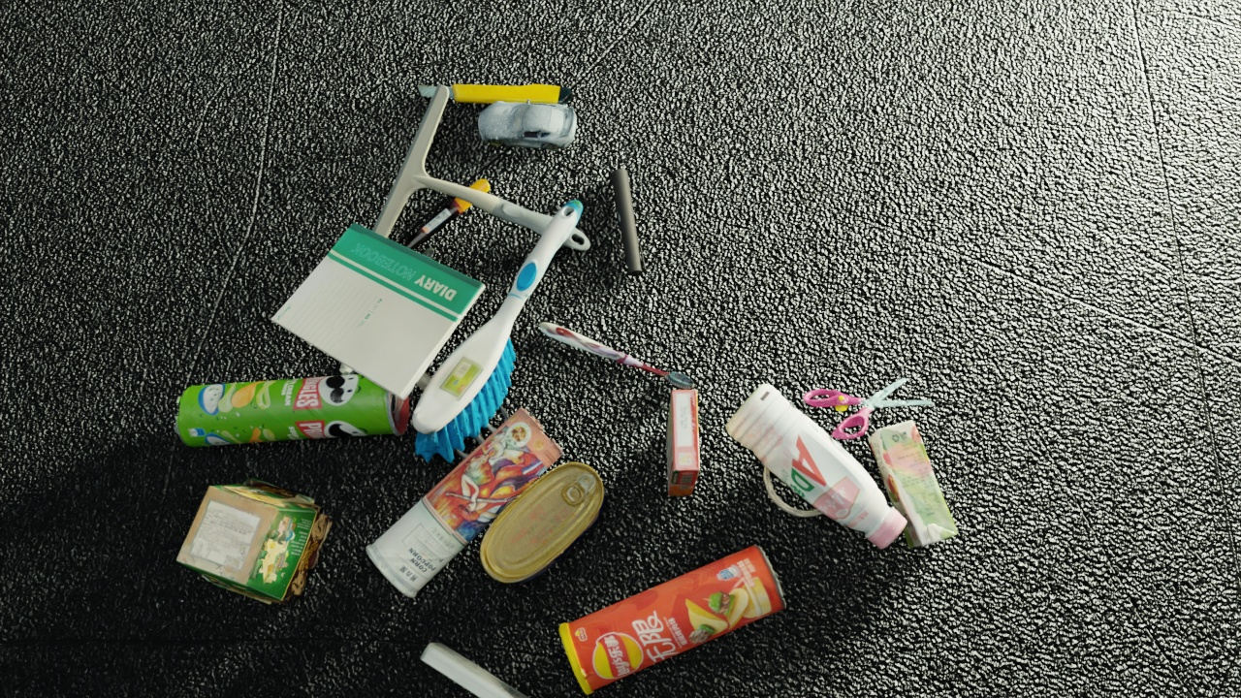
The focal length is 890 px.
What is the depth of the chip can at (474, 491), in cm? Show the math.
Edges: (385, 577), (543, 431)
Real size parallel to the image plane ≈ 22.4 cm
Apparent size = √((543 - 385)² + (577 - 431)²) = 215 px
Distance = focal length · real size / apparent size = 890 · 22.4 / 215 = 92.7 cm
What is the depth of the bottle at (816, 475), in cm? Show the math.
Edges: (742, 404), (894, 538)
Real size parallel to the image plane ≈ 20.6 cm
Apparent size = √((894 - 742)² + (538 - 404)²) = 203 px
Distance = focal length · real size / apparent size = 890 · 20.6 / 203 = 90.3 cm
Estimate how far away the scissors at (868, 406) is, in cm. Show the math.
Edges: (803, 397), (931, 404)
Real size parallel to the image plane ≈ 13.4 cm
Apparent size = √((931 - 803)² + (404 - 397)²) = 128 px
Distance = focal length · real size / apparent size = 890 · 13.4 / 128 = 93.2 cm
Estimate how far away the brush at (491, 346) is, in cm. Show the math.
Edges: (583, 207), (416, 430)
Real size parallel to the image plane ≈ 30.2 cm
Apparent size = √((583 - 416)² + (430 - 207)²) = 279 px
Distance = focal length · real size / apparent size = 890 · 30.2 / 279 = 96.3 cm
